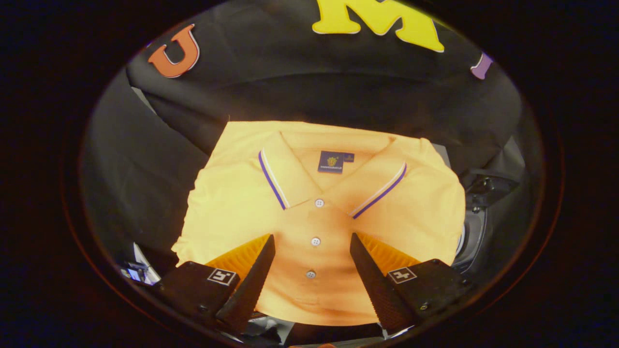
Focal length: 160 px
Question: Camera-wise, the spot at (315, 222) or the spot at (266, 91), which is closer?
Answer: The spot at (315, 222).

Question: Camera-wise, the spot at (425, 152) or the spot at (321, 98), which is closer?
Answer: The spot at (425, 152).

Question: Camera-wise, the spot at (268, 164) or the spot at (381, 215), which is closer?
Answer: The spot at (381, 215).

Question: i need the depth for the spot at (224, 279)
Answer: 55 mm.

